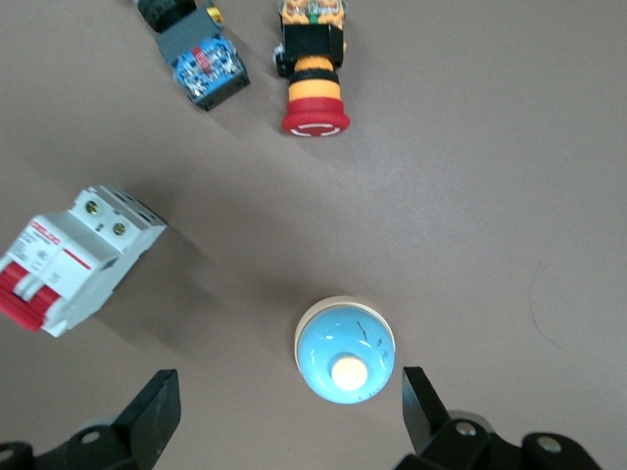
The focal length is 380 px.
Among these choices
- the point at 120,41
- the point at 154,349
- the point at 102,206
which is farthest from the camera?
the point at 154,349

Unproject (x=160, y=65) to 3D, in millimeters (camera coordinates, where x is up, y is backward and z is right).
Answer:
(102, -224, -92)

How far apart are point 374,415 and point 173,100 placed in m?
0.24

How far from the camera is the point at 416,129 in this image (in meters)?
0.23

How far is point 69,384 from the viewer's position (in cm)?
24.9

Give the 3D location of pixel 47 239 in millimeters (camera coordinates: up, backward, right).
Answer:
(-1, -172, -123)

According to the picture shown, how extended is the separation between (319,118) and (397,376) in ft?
0.57

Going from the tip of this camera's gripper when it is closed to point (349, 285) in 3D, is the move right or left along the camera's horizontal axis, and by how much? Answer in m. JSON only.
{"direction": "right", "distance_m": 0.033}

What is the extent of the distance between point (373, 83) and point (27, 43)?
0.20 metres

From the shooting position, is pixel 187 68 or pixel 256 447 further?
pixel 256 447

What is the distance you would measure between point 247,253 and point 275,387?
3.67 inches

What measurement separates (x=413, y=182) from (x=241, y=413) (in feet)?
0.63

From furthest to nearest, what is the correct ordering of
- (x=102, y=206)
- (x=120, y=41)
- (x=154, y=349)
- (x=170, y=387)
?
(x=154, y=349), (x=120, y=41), (x=102, y=206), (x=170, y=387)

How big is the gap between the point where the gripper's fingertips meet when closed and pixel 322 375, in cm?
5.8

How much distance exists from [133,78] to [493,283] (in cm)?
25.9

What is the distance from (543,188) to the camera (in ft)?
0.79

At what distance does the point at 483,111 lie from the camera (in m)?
0.23

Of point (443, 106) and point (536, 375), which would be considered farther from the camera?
point (536, 375)

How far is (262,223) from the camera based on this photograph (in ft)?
0.78

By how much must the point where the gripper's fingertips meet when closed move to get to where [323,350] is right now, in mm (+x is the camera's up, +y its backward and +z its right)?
(-5, -52, 15)

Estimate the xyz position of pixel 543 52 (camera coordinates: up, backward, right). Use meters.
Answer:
(0.112, -0.229, 0.139)

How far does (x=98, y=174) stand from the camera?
0.758ft

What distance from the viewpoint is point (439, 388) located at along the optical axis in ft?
0.84

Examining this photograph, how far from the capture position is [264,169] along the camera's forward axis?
0.23 meters

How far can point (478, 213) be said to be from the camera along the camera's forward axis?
0.793 ft

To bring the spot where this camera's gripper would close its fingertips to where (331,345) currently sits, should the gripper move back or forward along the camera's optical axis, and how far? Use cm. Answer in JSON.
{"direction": "forward", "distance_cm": 5.1}

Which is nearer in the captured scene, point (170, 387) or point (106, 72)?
point (170, 387)
